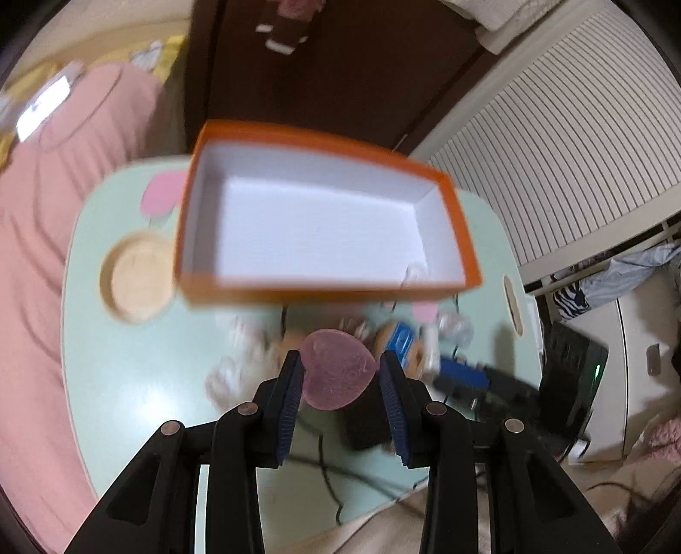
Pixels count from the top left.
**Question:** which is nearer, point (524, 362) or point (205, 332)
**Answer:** Pretty sure it's point (205, 332).

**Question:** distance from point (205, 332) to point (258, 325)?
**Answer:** Roughly 4.2 cm.

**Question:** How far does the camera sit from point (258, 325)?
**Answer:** Somewhere near 19.2 cm.

